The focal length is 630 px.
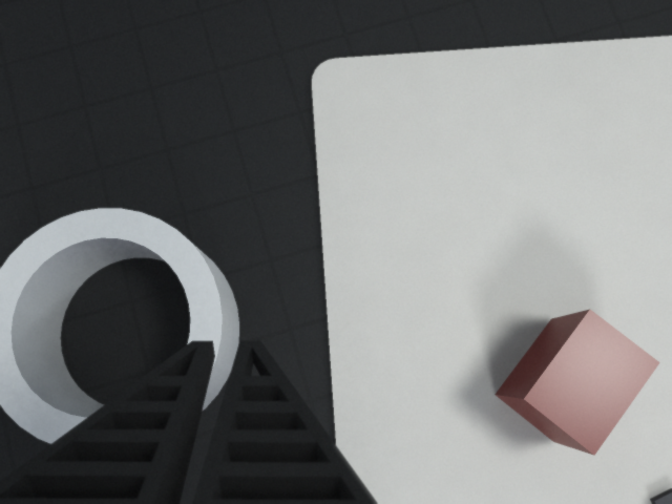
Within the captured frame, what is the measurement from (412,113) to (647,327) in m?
0.160

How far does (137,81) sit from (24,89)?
0.060m

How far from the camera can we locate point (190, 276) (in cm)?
26.9

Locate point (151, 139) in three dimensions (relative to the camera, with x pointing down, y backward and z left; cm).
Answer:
(-6.0, -33.2, 9.8)

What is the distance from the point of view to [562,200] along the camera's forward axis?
32.2 centimetres

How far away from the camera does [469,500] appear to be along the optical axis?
0.295 metres

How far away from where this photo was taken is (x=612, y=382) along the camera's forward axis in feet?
0.843

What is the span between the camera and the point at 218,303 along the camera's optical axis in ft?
0.876

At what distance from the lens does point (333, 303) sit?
31.2cm

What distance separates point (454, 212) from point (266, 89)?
0.393 feet

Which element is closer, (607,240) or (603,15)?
(607,240)

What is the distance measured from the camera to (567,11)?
345mm

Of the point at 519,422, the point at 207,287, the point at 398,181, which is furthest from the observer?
the point at 398,181

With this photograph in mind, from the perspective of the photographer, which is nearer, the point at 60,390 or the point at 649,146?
the point at 60,390

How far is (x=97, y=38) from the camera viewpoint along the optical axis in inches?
13.49

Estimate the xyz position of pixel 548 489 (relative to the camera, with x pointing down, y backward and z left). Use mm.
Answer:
(112, -295, -100)

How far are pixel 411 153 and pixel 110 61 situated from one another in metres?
0.170
